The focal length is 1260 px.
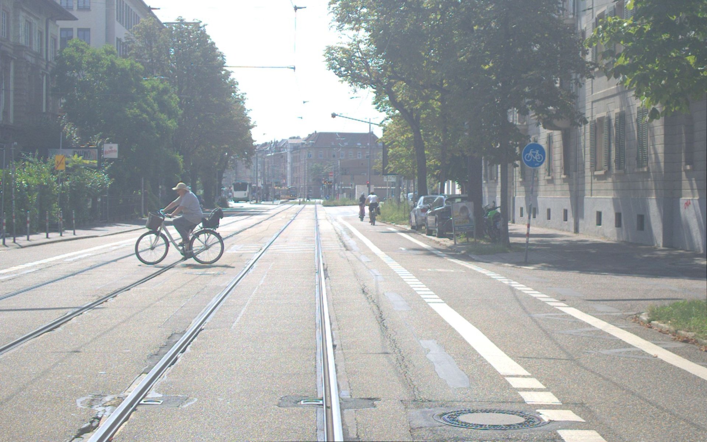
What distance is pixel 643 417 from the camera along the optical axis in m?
8.88

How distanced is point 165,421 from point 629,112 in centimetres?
3119

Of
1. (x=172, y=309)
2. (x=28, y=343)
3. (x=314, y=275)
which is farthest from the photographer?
(x=314, y=275)

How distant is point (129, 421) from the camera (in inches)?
338

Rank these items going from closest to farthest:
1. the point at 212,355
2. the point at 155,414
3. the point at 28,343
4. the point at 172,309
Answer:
the point at 155,414, the point at 212,355, the point at 28,343, the point at 172,309

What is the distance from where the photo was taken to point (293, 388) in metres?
9.85

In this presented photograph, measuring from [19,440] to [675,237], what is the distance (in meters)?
27.2

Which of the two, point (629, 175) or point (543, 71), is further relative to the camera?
point (629, 175)

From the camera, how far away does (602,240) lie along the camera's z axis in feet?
124

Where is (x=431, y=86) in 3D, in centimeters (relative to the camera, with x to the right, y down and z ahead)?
(255, -409, 4012)

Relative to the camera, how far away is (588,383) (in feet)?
34.0

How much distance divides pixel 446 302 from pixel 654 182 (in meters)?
18.8

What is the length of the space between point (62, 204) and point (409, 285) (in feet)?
109

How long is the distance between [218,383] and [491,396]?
7.22 feet

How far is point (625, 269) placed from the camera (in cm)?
2748

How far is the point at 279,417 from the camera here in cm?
857

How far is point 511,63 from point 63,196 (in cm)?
2487

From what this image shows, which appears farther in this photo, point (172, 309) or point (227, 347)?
point (172, 309)

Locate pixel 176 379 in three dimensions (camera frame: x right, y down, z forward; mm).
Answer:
(-1435, 1329, 10380)

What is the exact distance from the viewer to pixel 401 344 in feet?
41.8

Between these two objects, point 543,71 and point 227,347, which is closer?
point 227,347

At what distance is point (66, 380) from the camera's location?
33.5 feet

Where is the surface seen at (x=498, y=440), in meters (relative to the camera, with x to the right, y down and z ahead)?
(0.93, 1.40, 7.94)
